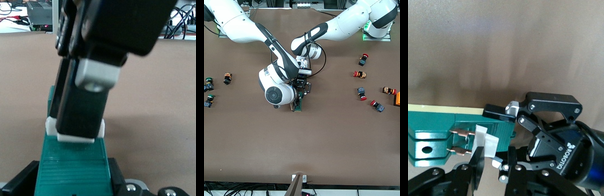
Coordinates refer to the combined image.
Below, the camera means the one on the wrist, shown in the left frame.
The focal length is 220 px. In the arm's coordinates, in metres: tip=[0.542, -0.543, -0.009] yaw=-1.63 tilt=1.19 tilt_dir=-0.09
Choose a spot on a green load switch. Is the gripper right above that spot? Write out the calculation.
Green load switch: at (72, 175)
Where the gripper would land: (73, 169)
Error right in the picture ≈ 0.000 m
Error up in the picture ≈ -0.031 m
Picture right, in the arm's axes = (cos(yaw), sin(yaw)) = (cos(-1.63), sin(-1.63)) = (-0.059, -0.998)
Picture up, in the arm's axes = (-sin(yaw), cos(yaw)) = (0.998, -0.059)
Move = error right · picture right + error up · picture up = 0.000 · (-0.059, -0.998) + (-0.031) · (0.998, -0.059) = (-0.031, 0.002) m
Target = tip + move = (0.542, -0.543) + (-0.031, 0.002) = (0.511, -0.541) m
Distance to move = √((-0.031)² + 0.002²) = 0.031 m
Lined up (within 0.02 m)? 0.031 ≥ 0.02, so no
